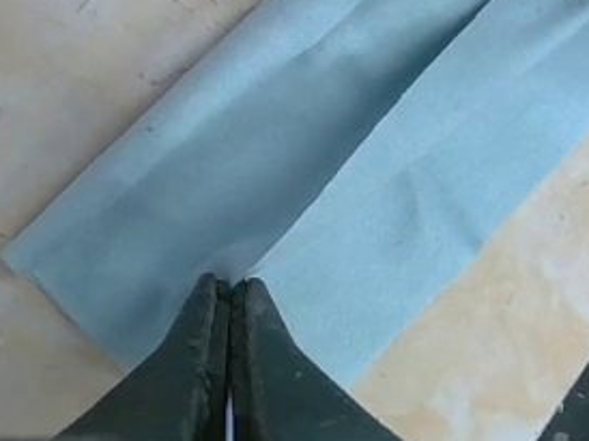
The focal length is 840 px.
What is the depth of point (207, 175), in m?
0.162
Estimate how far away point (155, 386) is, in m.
0.096
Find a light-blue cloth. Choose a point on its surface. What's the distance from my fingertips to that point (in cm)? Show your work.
Where the fingertips would meet: at (233, 301), depth ≈ 14.9 cm
Light-blue cloth: at (342, 153), depth ≈ 16.7 cm
Forward = object depth - fingertip depth = 16.7 - 14.9 = 1.8 cm
Right of the fingertips ≈ 2.2 cm
Down from the fingertips ≈ -2.7 cm
Total distance = √(forward² + right² + down²) = √(1.8² + 2.2² + (-2.7)²) = 3.9 cm
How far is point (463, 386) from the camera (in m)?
0.178
